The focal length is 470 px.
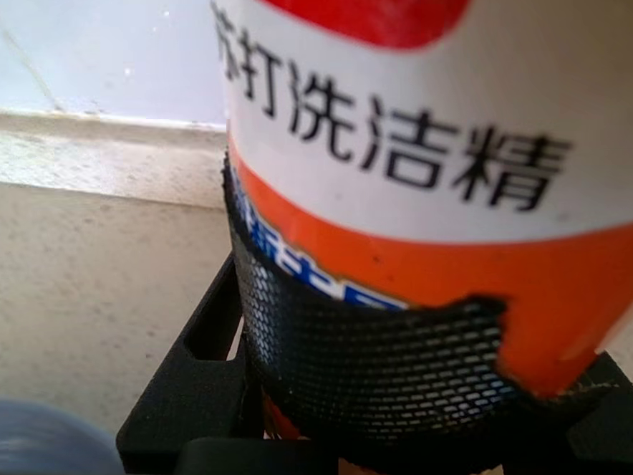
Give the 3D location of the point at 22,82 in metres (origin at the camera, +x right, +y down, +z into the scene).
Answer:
(-0.147, -0.077, 0.237)

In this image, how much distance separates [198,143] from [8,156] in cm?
11.6

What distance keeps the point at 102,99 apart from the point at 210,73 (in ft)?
0.20

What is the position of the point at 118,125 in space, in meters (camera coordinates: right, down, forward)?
(-0.100, -0.056, 0.239)

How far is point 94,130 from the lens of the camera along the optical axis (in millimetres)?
241

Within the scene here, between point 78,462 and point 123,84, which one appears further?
point 123,84

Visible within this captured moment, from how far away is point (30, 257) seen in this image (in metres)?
0.24

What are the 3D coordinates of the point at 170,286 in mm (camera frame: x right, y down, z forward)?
(-69, 24, 224)

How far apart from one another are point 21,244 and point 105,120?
79 mm

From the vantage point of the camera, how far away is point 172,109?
22.8cm

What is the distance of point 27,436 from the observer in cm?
17.3

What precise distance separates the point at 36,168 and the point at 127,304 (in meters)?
0.10

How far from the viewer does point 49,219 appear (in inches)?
10.08

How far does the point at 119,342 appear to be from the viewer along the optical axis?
0.688 ft

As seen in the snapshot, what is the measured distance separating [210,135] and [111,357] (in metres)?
0.11

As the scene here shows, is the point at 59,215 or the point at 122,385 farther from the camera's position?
the point at 59,215

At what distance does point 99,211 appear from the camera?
25.7 centimetres

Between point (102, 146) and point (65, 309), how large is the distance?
0.08m

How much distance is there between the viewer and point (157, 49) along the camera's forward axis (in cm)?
20.9

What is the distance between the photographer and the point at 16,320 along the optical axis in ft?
0.72
